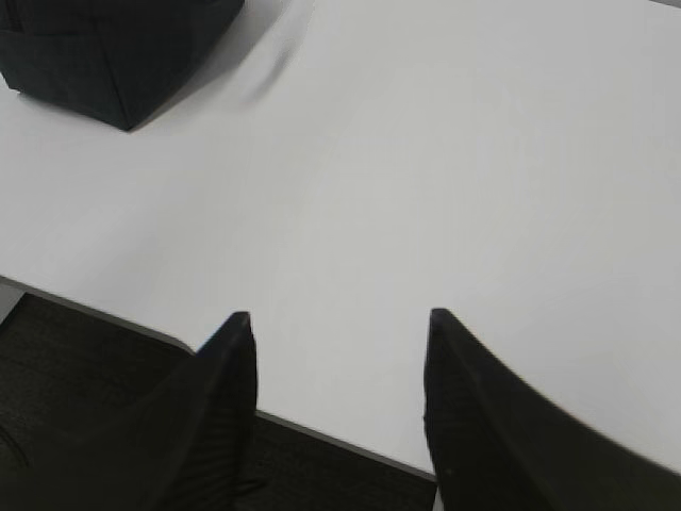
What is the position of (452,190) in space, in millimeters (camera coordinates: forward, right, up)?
(434, 91, 38)

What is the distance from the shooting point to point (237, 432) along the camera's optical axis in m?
0.098

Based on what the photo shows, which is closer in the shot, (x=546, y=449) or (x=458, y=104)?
(x=546, y=449)

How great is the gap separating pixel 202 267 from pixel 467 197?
0.714ft

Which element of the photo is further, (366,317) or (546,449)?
(366,317)

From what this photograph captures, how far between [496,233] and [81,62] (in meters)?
0.344

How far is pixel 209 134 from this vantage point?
1.498ft

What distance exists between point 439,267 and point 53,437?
105.0cm

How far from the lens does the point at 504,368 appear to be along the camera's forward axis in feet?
0.294

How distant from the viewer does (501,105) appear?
0.491 meters

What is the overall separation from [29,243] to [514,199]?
1.237 feet

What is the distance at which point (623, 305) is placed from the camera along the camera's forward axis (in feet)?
1.248

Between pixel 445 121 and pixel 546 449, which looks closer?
pixel 546 449

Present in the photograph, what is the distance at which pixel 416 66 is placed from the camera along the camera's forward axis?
51.8 cm

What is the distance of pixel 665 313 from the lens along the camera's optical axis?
14.87 inches

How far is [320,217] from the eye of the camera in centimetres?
41.3

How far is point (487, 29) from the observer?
55.5 cm

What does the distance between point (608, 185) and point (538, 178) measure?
0.057 meters

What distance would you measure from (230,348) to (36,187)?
1.292 feet

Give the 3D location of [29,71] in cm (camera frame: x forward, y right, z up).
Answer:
(42.8, -25.5, 13.4)

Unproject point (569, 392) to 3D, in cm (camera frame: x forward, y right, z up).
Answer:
(34.3, 14.8, -10.2)

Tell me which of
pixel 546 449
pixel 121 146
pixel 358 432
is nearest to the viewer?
pixel 546 449

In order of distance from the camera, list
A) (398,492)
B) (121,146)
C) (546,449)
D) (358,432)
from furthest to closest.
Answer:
(398,492) > (121,146) > (358,432) > (546,449)
